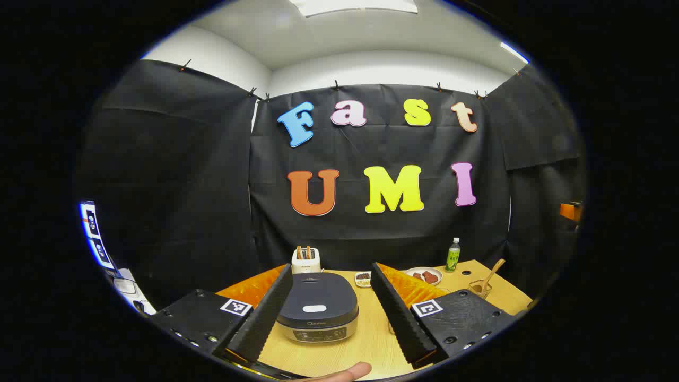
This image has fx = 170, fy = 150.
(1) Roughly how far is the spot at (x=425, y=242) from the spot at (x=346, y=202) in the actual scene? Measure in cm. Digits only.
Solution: 55.2
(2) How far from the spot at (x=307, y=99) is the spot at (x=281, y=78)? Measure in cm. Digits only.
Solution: 115.8
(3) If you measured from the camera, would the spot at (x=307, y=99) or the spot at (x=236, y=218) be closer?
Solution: spot at (x=236, y=218)
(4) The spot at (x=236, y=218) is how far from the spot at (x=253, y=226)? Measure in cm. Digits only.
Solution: 14.1
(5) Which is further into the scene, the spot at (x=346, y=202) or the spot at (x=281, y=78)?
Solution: spot at (x=281, y=78)
